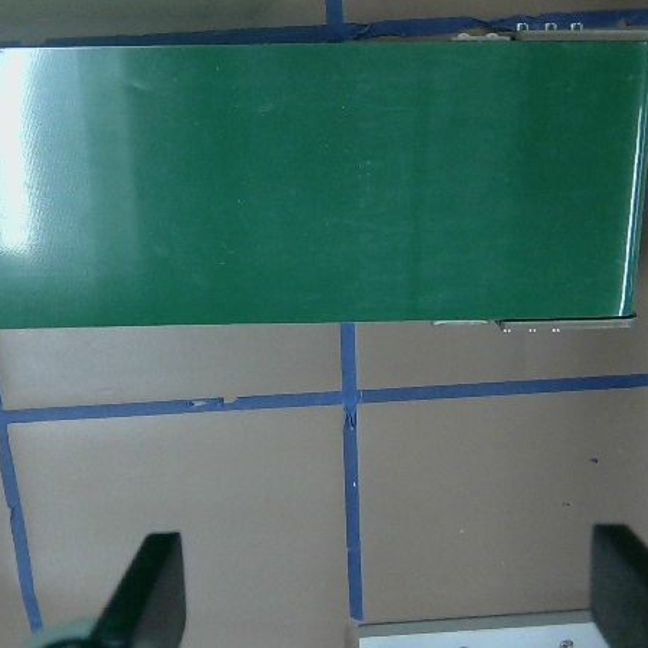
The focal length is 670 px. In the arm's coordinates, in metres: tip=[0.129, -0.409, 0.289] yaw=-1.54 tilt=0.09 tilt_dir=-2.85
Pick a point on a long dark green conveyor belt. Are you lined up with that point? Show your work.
Long dark green conveyor belt: pixel (361, 179)
Where the gripper would land: (345, 326)
Error right in the picture ≈ 0.010 m
Error up in the picture ≈ 0.081 m
Picture right, in the arm's axes = (cos(yaw), sin(yaw)) = (cos(-1.54), sin(-1.54)) = (0.031, -1.000)
Picture up, in the arm's axes = (-sin(yaw), cos(yaw)) = (1.000, 0.031)
Move = error right × picture right + error up × picture up = 0.010 × (0.031, -1.000) + 0.081 × (1.000, 0.031) = (0.081, -0.007) m
Target = tip + move = (0.129, -0.409) + (0.081, -0.007) = (0.210, -0.416) m
Length of the move = √(0.081² + (-0.007)²) = 0.081 m
Lined up (within 0.02 m)? 0.081 ≥ 0.02, so no
